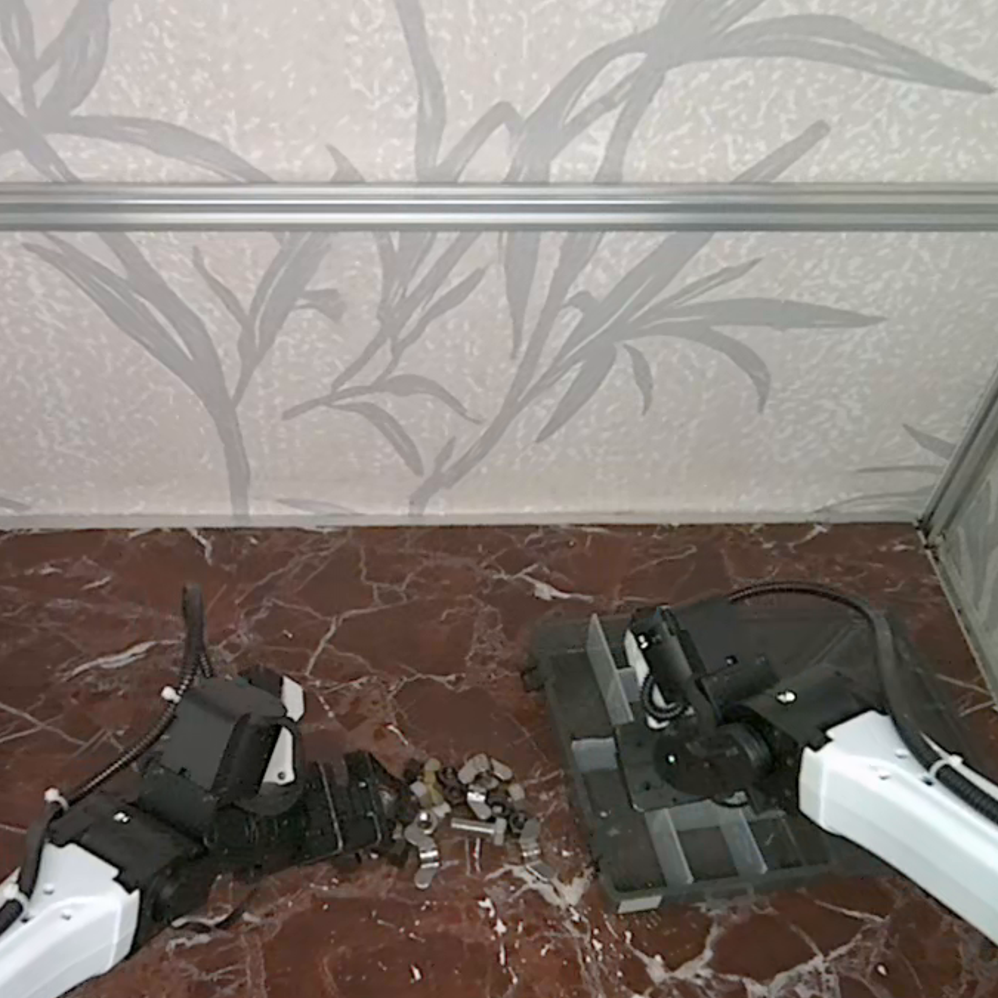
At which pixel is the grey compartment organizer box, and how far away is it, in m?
(654, 839), 0.984 m
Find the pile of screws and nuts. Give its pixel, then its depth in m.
(476, 802), 1.001 m
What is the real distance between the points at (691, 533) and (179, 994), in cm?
74.9
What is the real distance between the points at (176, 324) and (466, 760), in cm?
51.9
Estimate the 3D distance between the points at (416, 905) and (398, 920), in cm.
2.1
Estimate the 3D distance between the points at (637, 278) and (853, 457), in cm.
36.4
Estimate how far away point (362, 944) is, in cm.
92.9
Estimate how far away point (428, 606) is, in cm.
117.5
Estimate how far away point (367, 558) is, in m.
1.21
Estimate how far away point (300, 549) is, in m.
1.23
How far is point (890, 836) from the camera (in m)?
0.56
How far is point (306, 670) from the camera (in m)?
1.11
